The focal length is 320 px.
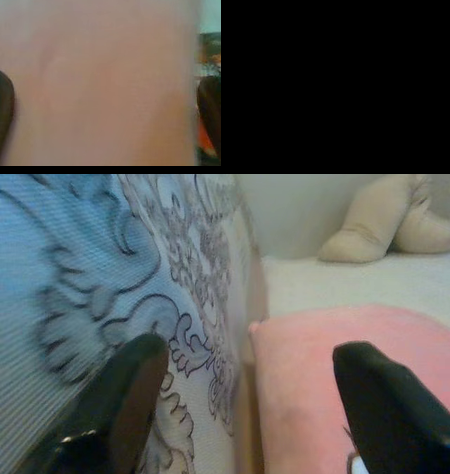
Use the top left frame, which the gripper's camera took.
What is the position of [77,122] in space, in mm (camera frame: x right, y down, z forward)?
(-11, 13, 105)

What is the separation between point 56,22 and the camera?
0.429 feet

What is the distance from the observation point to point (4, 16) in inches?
5.05

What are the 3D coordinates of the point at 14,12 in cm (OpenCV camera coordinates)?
(-4.2, -3.0, 13.0)

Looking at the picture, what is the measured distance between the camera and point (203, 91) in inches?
4.07

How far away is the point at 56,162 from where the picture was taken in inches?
3.68

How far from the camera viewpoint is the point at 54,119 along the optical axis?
10.3cm

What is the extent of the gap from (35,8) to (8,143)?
0.214ft

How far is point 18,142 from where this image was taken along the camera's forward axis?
0.095 meters

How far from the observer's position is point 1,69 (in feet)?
0.370

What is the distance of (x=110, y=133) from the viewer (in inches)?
4.06

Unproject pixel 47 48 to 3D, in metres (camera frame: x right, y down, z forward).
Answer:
(-0.025, -0.013, 0.120)

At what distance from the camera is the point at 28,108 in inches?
4.05
